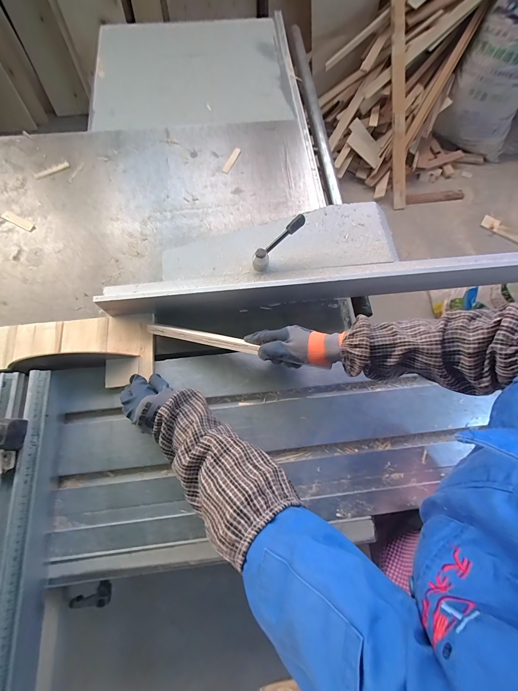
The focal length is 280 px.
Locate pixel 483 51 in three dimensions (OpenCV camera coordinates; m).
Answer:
(1.157, -1.517, 1.423)

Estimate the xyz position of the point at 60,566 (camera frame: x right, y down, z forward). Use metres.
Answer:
(-0.318, 0.353, 0.441)

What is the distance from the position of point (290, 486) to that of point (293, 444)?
0.178m

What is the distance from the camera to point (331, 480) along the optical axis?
1.582 feet

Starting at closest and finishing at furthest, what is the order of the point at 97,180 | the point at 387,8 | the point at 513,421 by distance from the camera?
the point at 513,421, the point at 97,180, the point at 387,8

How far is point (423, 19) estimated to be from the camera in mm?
1397

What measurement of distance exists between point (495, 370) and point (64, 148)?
1.036m

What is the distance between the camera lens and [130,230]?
0.642 metres

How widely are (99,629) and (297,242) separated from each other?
58.76 inches

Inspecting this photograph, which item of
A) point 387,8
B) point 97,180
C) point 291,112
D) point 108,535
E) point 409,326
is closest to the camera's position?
point 409,326

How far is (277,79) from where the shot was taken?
2.606ft

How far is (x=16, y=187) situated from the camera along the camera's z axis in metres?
0.678

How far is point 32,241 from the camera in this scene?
633mm

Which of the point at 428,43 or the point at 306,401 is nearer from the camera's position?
the point at 306,401

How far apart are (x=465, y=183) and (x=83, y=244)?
82.66 inches

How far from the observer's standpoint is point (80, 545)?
450 mm

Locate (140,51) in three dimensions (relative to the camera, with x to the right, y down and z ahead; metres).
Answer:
(-0.367, -0.907, 0.851)

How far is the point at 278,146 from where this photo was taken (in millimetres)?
727

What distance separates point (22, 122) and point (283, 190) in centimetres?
216.9

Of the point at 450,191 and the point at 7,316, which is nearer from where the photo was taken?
the point at 7,316

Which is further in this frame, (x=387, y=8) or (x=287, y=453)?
(x=387, y=8)

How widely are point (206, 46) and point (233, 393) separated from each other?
1060mm

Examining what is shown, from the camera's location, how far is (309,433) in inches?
20.17
